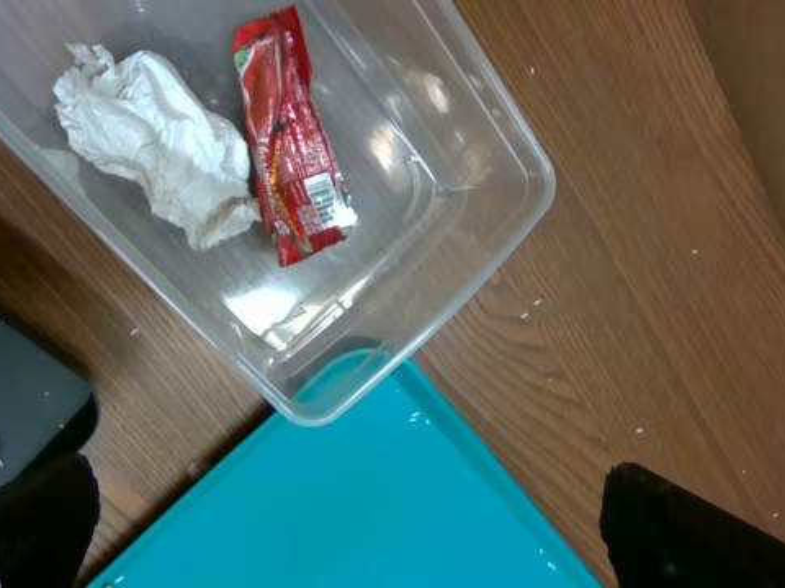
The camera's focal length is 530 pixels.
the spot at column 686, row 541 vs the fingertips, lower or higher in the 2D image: Lower
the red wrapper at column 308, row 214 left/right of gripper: Left
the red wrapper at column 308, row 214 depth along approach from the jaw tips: 23 cm
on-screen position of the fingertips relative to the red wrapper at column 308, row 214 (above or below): Below
